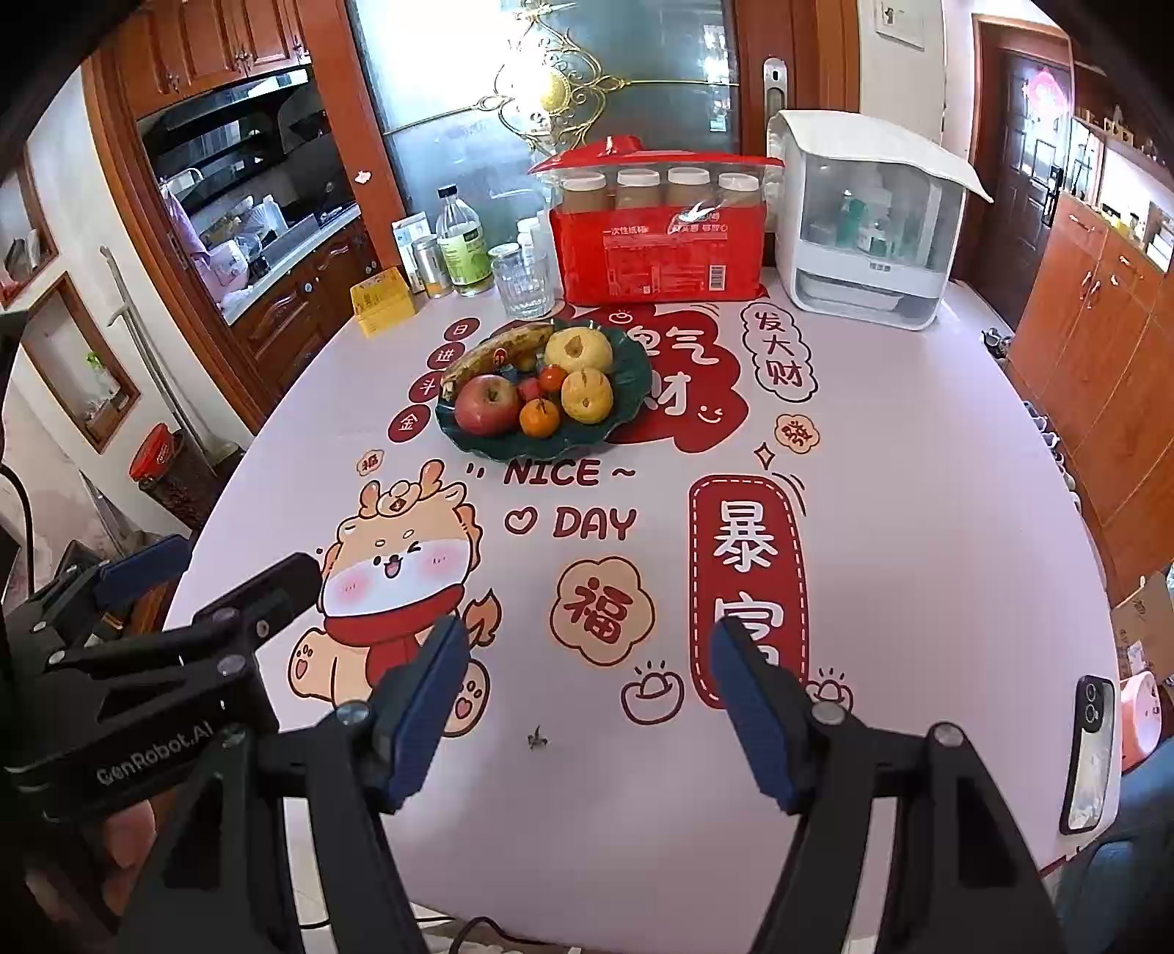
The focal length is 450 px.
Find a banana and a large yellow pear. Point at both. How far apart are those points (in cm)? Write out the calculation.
Banana: at (503, 349), depth ≈ 46.5 cm
Large yellow pear: at (577, 349), depth ≈ 46.1 cm
Offset in the image plane ≈ 8.1 cm
Depth offset = 46.5 - 46.1 = 0.4 cm
Total distance = sqrt(offset in the image plane^2 + depth offset^2) = sqrt(8.1^2 + 0.4^2) = 8.1 cm
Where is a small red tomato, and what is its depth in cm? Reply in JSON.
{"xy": [552, 376], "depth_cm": 44.1}
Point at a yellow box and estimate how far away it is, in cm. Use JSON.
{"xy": [381, 303], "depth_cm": 63.8}
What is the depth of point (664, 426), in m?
0.446
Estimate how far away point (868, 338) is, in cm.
50.7
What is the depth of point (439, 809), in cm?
25.9
